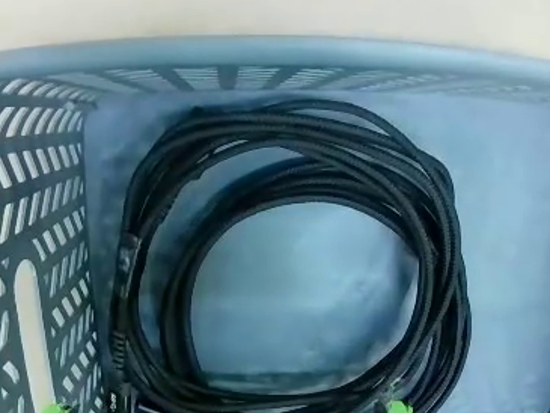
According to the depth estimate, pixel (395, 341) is 28.8 cm from the camera.
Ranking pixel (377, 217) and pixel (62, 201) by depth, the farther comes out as pixel (377, 217).
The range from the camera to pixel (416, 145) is 26.5 cm.
